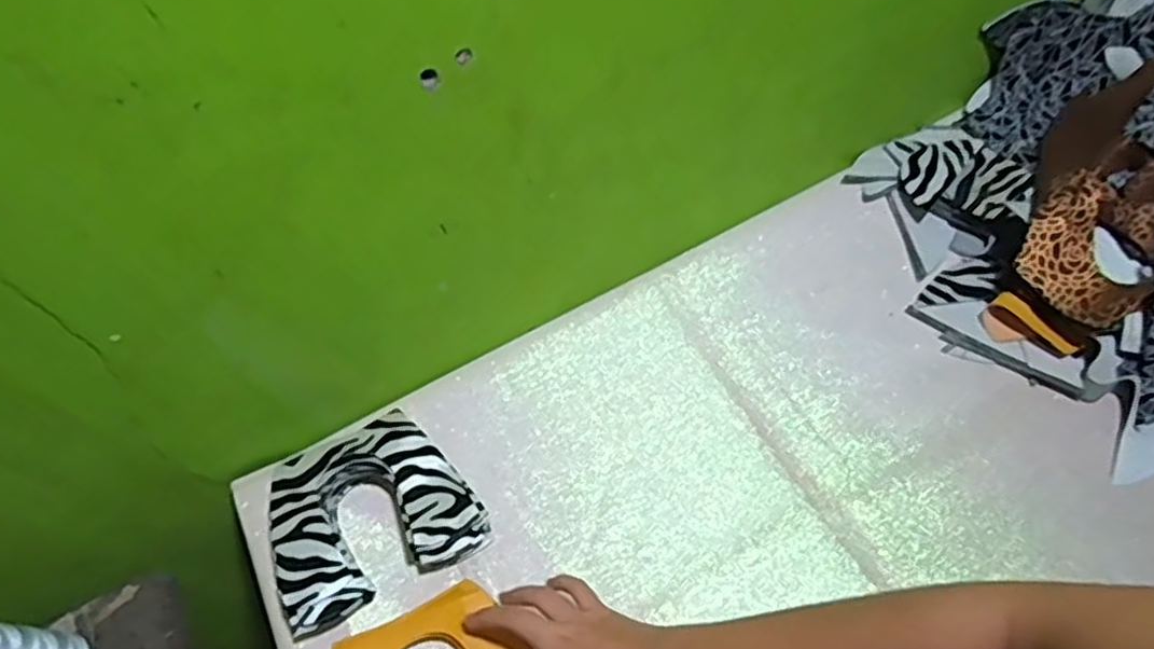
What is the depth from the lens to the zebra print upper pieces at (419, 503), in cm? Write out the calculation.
Opposite edges: (282, 615), (485, 507)
True size parallel to the image plane ≈ 18.7 cm
Apparent size = √((485 − 282)² + (615 − 507)²) = 230 px
Focal length ≈ 740 px
Depth = focal length × true size ÷ apparent size = 740 × 18.7 ÷ 230 = 60.2 cm
